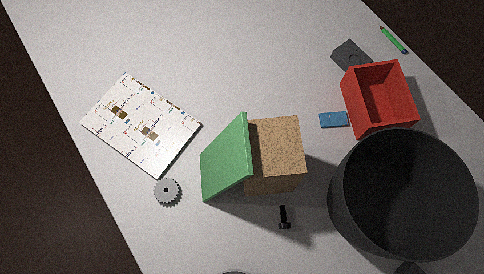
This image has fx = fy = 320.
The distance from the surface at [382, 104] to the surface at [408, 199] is 20 centimeters.
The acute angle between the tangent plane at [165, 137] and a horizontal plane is 0 degrees.
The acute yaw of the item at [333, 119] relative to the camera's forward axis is 87 degrees.
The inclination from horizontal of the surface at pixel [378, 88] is 0 degrees.
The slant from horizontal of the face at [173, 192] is 1 degree.
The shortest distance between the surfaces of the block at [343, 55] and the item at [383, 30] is 8 centimeters.
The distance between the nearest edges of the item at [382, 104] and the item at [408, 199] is 3 centimeters.
